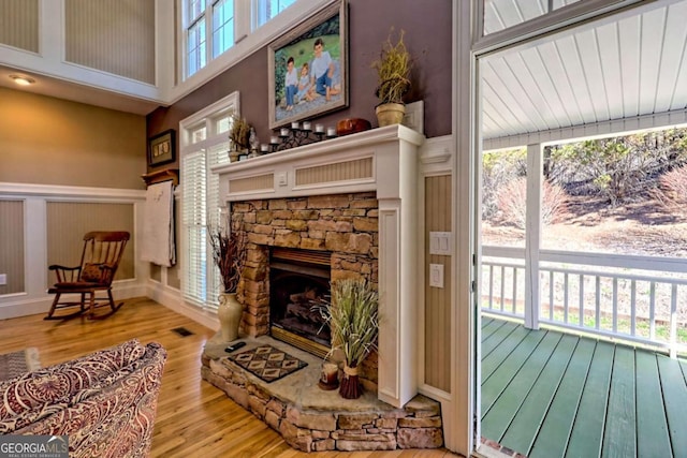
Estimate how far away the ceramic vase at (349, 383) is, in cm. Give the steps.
Edge pixels: (344, 363), (344, 398)
Physical span ≈ 21.1 cm
Span in the image = 398 − 363 = 35 px
Focal length ≈ 320 px
Depth = focal length × physical span / span in the image = 320 × 21.1 / 35 = 192.9 cm
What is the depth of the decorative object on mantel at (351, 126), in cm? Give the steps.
Edge pixels: (335, 130), (370, 123)
Physical span ≈ 22.7 cm
Span in the image = √((370 − 335)² + (130 − 123)²) = 36 px
Depth = focal length × physical span / span in the image = 320 × 22.7 / 36 = 201.8 cm
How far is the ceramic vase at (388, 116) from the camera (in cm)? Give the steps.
Edge pixels: (375, 113), (404, 113)
Physical span ≈ 17.0 cm
Span in the image = 404 − 375 = 29 px
Depth = focal length × physical span / span in the image = 320 × 17.0 / 29 = 187.6 cm
